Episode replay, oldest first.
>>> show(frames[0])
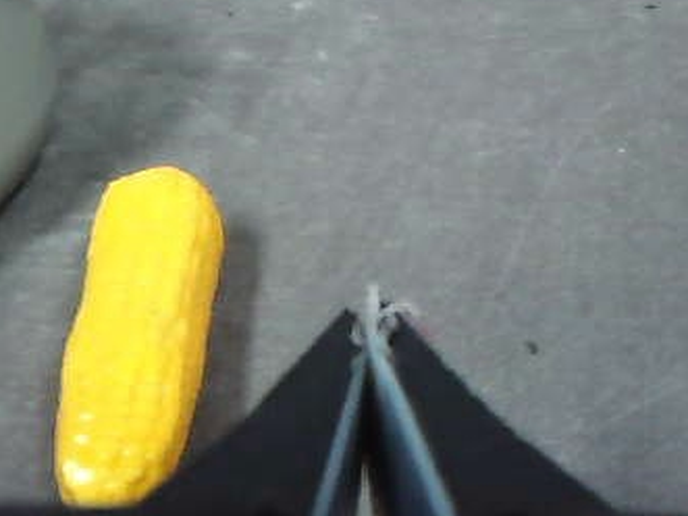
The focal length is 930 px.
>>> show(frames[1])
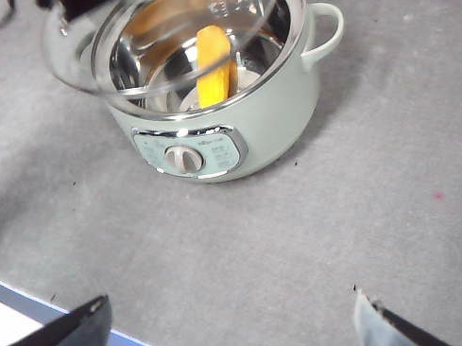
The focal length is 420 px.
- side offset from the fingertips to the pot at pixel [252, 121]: 11 mm to the right
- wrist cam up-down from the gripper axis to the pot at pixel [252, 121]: 15 mm up
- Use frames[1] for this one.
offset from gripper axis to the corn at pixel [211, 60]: 34 mm to the left and 71 mm up
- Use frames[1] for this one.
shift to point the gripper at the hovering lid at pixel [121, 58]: 137 mm to the left and 73 mm up
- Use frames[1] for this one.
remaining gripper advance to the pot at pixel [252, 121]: 325 mm
